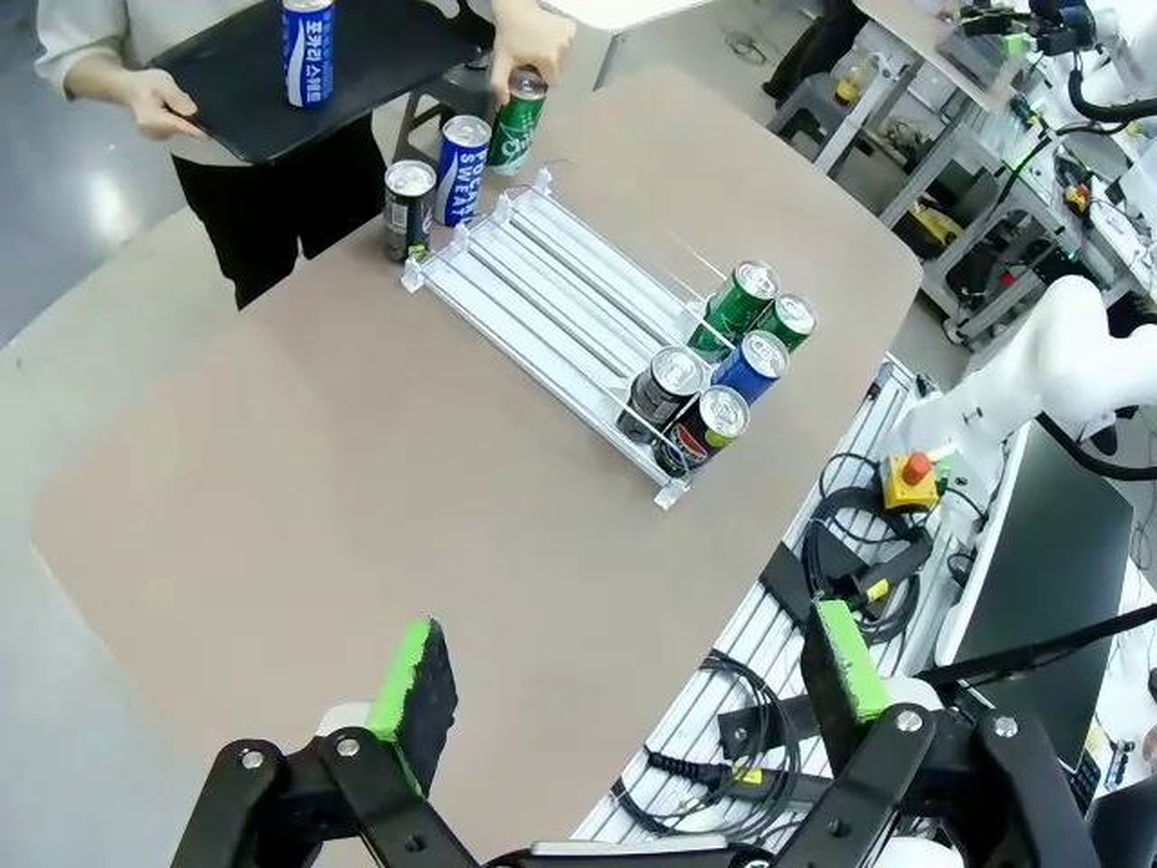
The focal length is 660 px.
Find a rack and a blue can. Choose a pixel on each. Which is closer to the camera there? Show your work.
Rack: pixel (528, 272), depth: about 74.1 cm
Blue can: pixel (756, 362), depth: about 59.9 cm
Comparison: 59.9 < 74.1
Closer to the camera: blue can
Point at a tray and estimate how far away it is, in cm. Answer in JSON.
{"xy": [391, 44], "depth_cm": 67.3}
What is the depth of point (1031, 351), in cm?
76.1
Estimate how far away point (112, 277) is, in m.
1.502
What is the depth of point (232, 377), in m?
0.601
